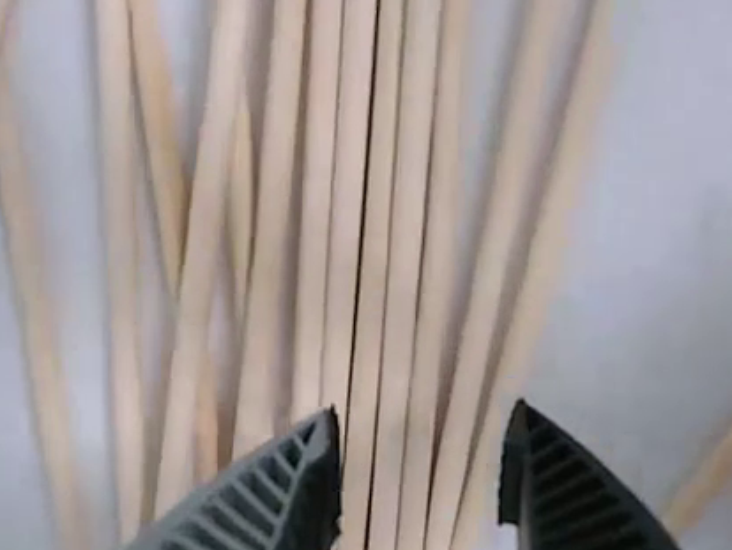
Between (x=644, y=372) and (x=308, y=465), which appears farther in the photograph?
(x=644, y=372)

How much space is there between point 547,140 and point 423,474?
7.5cm

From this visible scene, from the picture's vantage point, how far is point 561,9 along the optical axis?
0.143m

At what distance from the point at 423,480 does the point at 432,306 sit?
0.039 meters

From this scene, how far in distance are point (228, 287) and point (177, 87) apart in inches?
1.63

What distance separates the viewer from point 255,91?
156 mm

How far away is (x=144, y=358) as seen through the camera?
17.4 centimetres

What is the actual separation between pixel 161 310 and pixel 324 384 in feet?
0.126

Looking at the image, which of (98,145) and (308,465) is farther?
(98,145)

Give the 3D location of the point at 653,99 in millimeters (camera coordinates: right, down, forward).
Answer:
(53, -32, 147)

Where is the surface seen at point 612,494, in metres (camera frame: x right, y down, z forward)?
(0.032, 0.029, 0.104)

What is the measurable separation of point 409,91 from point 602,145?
0.038m

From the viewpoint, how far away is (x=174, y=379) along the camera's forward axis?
0.572ft

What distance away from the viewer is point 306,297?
6.41 inches

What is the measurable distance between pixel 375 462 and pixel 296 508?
65mm

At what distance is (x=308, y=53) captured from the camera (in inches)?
5.97

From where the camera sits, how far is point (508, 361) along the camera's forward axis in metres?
0.163

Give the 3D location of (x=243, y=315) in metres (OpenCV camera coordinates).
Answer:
(-0.026, 0.009, 0.167)

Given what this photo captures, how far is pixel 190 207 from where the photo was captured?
166 millimetres

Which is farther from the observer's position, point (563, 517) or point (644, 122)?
point (644, 122)

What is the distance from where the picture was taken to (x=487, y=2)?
0.477 feet
